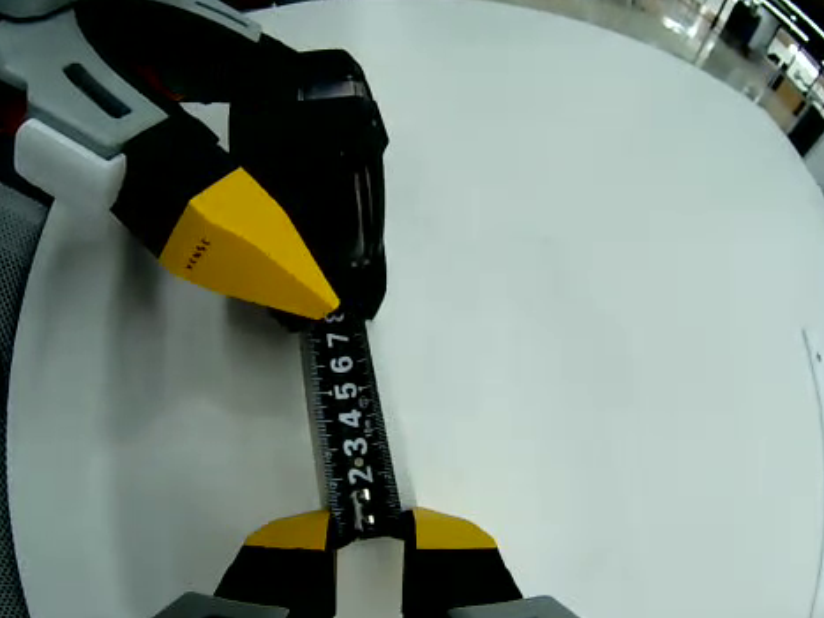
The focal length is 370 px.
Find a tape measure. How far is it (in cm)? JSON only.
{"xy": [350, 429], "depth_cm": 12.0}
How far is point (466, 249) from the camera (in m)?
0.167
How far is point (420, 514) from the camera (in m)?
0.096
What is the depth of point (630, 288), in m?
0.162
